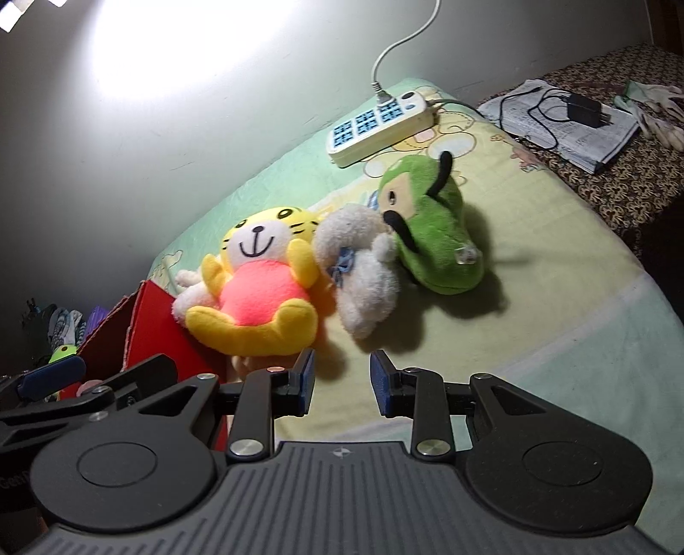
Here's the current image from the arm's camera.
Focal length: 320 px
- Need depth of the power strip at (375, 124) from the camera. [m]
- 0.430 metres
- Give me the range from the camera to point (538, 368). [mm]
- 184 millimetres
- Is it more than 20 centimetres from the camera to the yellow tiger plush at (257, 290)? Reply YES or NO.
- YES
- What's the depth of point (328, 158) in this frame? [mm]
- 515 millimetres
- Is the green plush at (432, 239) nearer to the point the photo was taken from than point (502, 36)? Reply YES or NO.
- YES
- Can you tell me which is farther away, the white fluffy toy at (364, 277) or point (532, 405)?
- the white fluffy toy at (364, 277)
